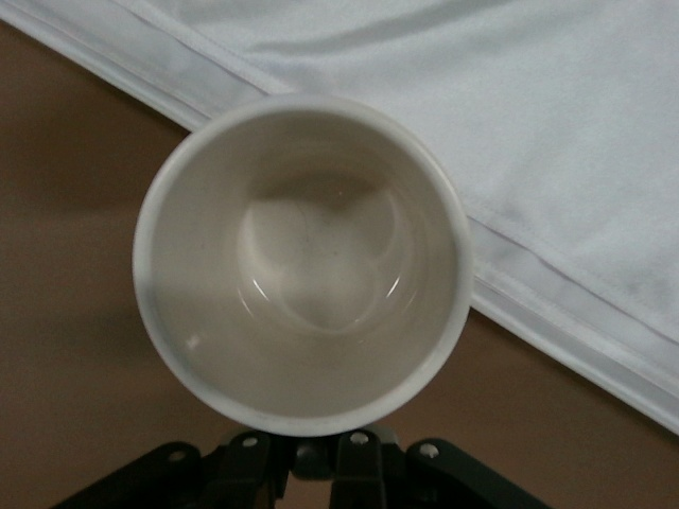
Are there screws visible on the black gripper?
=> Yes, there are.
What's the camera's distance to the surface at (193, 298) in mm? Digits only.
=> 139
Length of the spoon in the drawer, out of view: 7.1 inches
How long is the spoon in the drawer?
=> 7.1 inches
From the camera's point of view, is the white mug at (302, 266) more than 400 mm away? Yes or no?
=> no
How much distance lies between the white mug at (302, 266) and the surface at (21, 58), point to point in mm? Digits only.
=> 202
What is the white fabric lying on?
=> A brown surface
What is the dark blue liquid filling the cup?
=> There is no dark blue liquid, as the cup looks empty.
